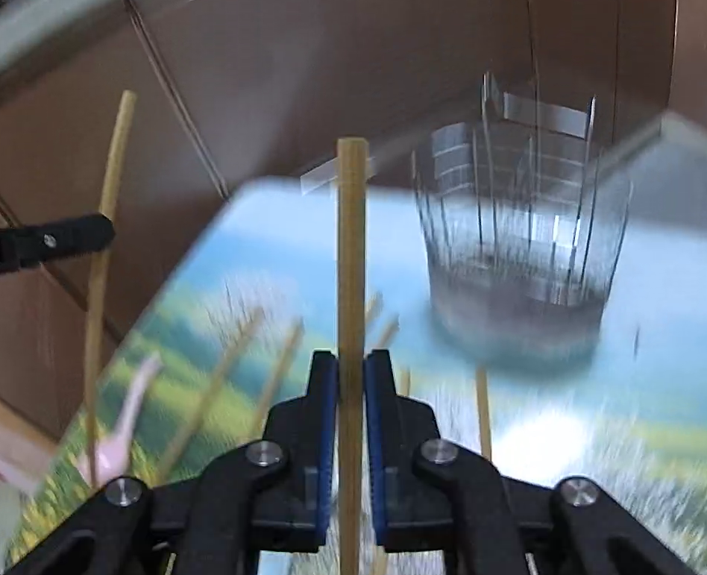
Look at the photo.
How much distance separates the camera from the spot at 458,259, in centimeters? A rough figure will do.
Around 33 centimeters
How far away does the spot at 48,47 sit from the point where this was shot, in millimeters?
Around 351 millimeters
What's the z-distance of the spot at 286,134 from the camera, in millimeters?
Around 563 millimeters
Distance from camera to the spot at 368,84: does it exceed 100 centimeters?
No
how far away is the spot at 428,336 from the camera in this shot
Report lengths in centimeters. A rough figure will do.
Around 38 centimeters
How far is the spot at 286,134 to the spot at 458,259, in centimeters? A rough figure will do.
Around 34 centimeters
